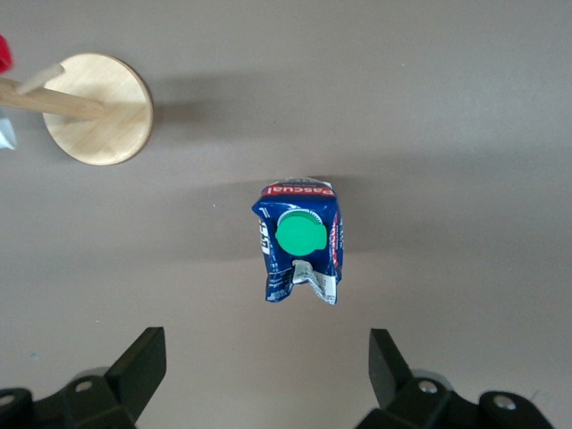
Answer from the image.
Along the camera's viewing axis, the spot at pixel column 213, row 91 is 40 cm out.
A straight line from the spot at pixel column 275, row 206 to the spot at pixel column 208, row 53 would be 25 cm long.
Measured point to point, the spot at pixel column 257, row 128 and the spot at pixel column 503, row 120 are 29 cm apart.
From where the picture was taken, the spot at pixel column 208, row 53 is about 39 cm away.
